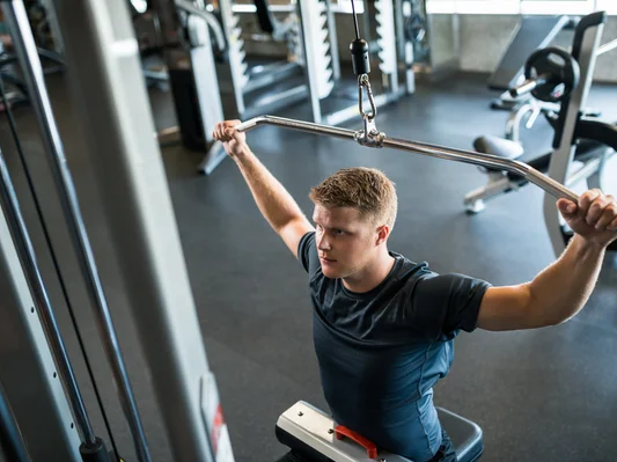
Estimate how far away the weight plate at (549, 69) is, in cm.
276.8
